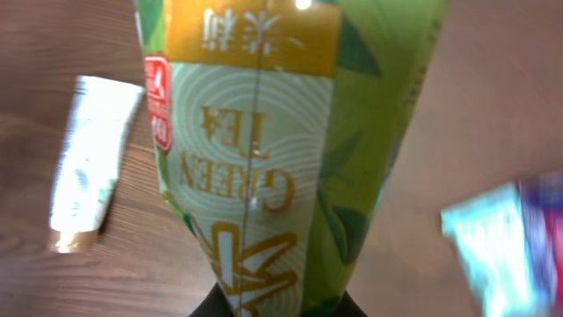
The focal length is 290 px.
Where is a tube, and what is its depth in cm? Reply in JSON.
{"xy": [106, 100], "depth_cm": 34.9}
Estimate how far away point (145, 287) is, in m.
0.371
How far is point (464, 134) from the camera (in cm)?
33.4
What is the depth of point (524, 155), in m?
0.328
